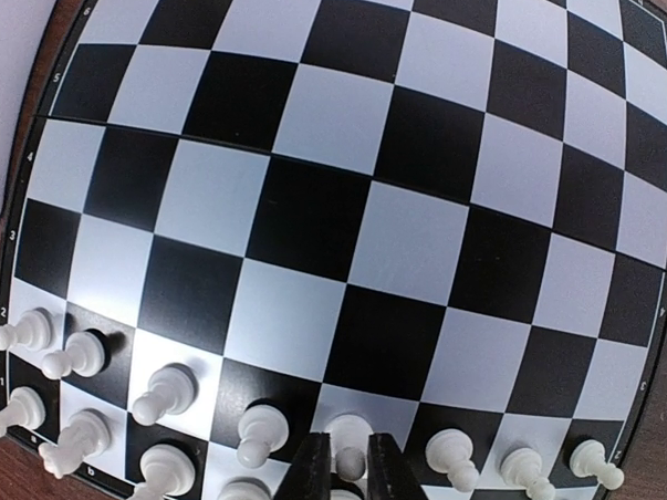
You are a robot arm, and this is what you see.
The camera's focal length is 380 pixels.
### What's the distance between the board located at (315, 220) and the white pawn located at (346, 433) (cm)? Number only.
6.7

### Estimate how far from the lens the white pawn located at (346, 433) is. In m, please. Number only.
0.109

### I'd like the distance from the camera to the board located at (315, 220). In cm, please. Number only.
11.1

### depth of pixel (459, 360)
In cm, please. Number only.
11.0

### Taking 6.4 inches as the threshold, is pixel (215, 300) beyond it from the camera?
No

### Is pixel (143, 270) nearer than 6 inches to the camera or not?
Yes

